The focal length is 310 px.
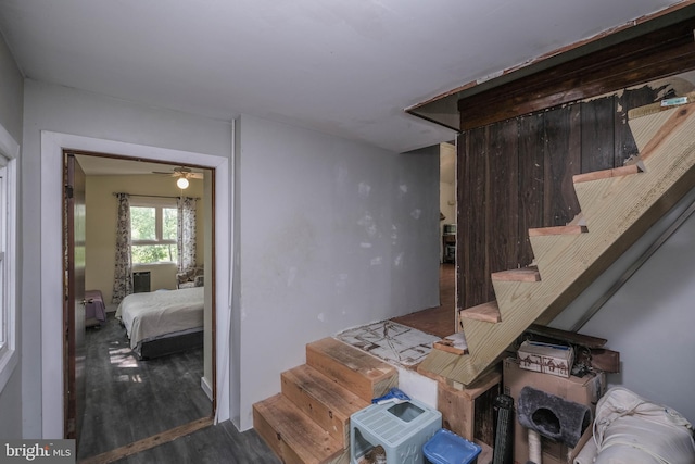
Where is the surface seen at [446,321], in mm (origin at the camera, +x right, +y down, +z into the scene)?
(1044, 936, 3281)

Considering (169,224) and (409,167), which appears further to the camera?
(169,224)

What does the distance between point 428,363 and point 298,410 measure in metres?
1.07

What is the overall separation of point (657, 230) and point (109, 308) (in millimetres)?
7374

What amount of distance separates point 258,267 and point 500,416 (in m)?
1.86

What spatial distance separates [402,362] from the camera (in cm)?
230

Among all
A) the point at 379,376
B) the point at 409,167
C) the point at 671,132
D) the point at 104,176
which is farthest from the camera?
the point at 104,176

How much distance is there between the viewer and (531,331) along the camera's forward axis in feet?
6.86

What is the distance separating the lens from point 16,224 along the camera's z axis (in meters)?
1.60

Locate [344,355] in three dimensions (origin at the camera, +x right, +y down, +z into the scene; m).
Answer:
(-0.02, 0.99, 2.49)

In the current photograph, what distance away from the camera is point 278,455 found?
6.93 feet

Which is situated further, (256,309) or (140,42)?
(256,309)

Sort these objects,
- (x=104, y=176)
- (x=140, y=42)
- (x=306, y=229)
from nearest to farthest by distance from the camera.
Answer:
(x=140, y=42) → (x=306, y=229) → (x=104, y=176)

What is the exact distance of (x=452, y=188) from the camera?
1000 cm

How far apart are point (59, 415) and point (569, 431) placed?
2.78 meters

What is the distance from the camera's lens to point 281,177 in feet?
8.38

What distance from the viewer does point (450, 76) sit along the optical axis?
5.88ft

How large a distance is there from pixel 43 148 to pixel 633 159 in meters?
3.22

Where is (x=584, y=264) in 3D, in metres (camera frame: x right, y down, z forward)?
(0.98, 0.13, 1.28)

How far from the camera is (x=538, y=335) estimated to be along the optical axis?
2.07 meters

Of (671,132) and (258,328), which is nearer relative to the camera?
(671,132)

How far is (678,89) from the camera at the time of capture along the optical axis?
1.55 m

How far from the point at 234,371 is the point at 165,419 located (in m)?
0.71
